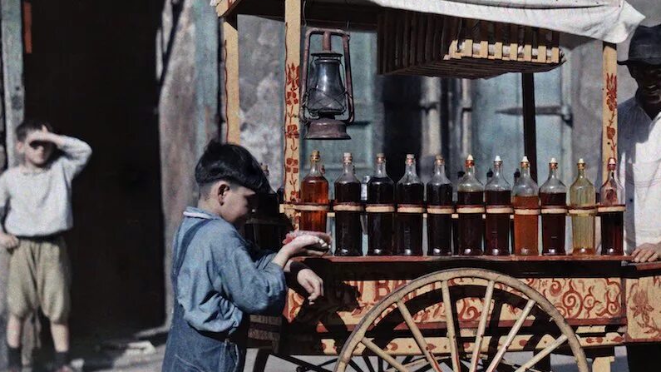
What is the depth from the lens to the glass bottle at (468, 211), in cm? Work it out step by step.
Edge pixels: (470, 154), (470, 255)
Real span parallel to the image plane ≈ 38.9 cm
Apparent span = 255 − 154 = 101 px
Focal length ≈ 1220 px
Depth = focal length × real span ÷ apparent span = 1220 × 38.9 ÷ 101 = 469.9 cm
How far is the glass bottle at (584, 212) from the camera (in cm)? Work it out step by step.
Edge pixels: (582, 159), (582, 254)
Real span parallel to the image plane ≈ 37.3 cm
Apparent span = 254 − 159 = 95 px
Depth = focal length × real span ÷ apparent span = 1220 × 37.3 ÷ 95 = 479.0 cm
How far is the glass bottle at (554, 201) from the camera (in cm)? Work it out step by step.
Edge pixels: (553, 158), (552, 255)
Real span parallel to the image plane ≈ 37.6 cm
Apparent span = √((553 − 552)² + (255 − 158)²) = 97 px
Depth = focal length × real span ÷ apparent span = 1220 × 37.6 ÷ 97 = 472.9 cm
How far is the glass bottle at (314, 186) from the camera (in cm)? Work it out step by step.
Edge pixels: (316, 150), (313, 231)
Real span parallel to the image plane ≈ 30.1 cm
Apparent span = √((316 − 313)² + (231 − 150)²) = 81 px
Depth = focal length × real span ÷ apparent span = 1220 × 30.1 ÷ 81 = 453.4 cm
